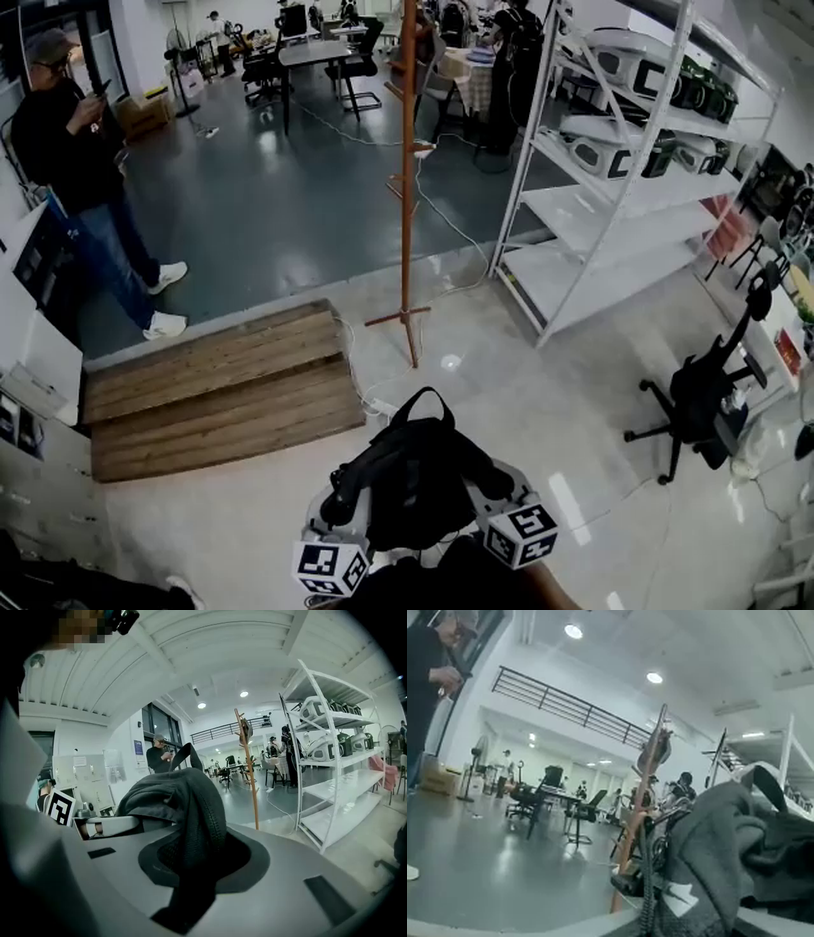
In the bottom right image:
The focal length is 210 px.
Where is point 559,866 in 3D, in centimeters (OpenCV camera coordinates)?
(-65.8, 108.0, 243.9)

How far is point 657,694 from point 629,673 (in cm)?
127.3

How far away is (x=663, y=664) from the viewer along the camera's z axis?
6001mm

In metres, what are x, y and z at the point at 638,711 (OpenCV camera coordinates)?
(0.987, -2.342, 7.714)

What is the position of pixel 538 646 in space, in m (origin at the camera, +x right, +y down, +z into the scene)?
(-2.430, -3.873, 6.306)

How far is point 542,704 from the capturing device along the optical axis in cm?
657.0

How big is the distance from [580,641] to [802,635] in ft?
20.253

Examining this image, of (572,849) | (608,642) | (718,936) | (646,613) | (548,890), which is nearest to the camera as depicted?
(718,936)

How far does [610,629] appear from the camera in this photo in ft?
17.935

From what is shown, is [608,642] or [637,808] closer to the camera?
[637,808]

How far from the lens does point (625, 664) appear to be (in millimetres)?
6591

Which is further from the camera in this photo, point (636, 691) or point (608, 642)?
point (636, 691)

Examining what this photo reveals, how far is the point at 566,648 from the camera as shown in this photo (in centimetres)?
655.5

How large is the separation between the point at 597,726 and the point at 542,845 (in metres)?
4.918

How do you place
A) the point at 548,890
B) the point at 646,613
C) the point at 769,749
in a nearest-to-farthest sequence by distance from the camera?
the point at 769,749 < the point at 548,890 < the point at 646,613

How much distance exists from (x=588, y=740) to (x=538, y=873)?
17.712ft

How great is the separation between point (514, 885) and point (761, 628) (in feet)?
10.687

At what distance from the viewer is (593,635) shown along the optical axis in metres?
5.824

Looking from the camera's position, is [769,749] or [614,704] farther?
[614,704]

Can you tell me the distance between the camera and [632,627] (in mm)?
5121

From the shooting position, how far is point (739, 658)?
1719 millimetres

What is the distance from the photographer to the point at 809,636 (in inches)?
44.16

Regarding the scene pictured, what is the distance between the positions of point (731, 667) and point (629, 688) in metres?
6.007
